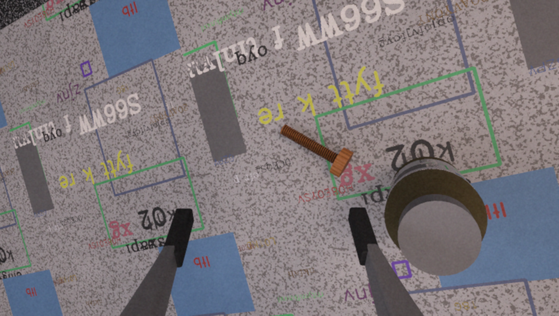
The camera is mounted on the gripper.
Input: The bolt at [320, 150] is how far from the camera? Roughly is fine.
Output: 238 millimeters.
Input: What's the camera's distance to the surface at [418, 168]? Roughly is fine.
Output: 181 millimeters.
Input: Distance of the bottle at [435, 216] from the lens? Roughly is fine.
Output: 139 millimeters.
Input: how far away is the surface at [154, 105] from the camera in this shot
Roughly is fine.
Output: 294 millimeters.
Input: From this vantage point, how far off is the surface at [14, 301]? Roughly is fine.
Output: 383 millimeters.
Input: Find the distance between the surface at [525, 199] and the camera. Roughly is fine.
Output: 212 millimeters.
